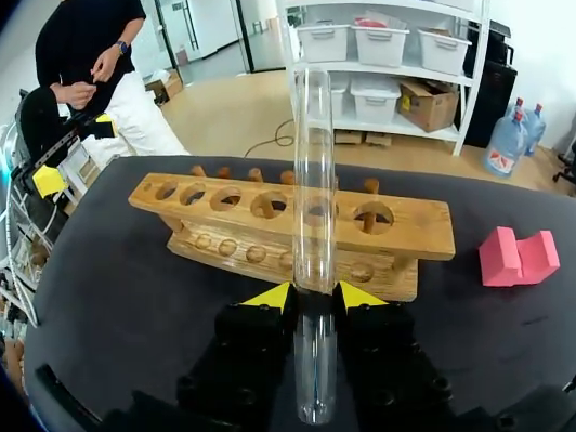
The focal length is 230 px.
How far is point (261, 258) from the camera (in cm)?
18.4
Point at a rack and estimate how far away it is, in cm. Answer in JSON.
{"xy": [414, 67], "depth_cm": 105.2}
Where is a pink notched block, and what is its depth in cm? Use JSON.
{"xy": [512, 262], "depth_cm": 13.5}
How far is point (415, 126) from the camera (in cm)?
137.7
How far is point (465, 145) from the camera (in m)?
1.481
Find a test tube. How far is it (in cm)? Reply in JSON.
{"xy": [315, 173], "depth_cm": 10.7}
